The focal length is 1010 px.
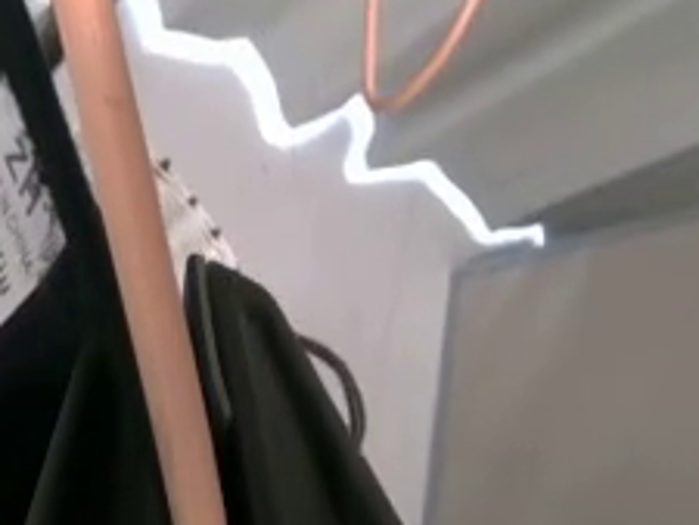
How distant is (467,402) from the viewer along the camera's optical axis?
159.0 centimetres

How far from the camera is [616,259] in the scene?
154.0cm

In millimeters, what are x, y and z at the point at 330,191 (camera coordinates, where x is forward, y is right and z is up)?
(1556, -35, 106)

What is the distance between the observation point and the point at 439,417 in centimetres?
161.2

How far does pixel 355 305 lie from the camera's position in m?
1.555

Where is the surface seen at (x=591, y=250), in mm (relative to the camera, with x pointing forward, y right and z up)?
(1577, 332, 15)

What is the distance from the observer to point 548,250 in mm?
1629

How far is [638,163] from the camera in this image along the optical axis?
1.451 meters

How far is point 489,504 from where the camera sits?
1481 mm

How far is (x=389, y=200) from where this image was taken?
162.3cm

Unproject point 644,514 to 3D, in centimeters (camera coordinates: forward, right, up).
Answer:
(133.4, 34.8, -30.9)

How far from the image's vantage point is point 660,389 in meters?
1.398
